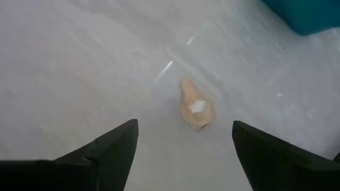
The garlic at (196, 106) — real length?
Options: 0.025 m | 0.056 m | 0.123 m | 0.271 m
0.056 m
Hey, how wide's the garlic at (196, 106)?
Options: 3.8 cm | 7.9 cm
3.8 cm
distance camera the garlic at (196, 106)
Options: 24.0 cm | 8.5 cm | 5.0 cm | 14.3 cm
24.0 cm
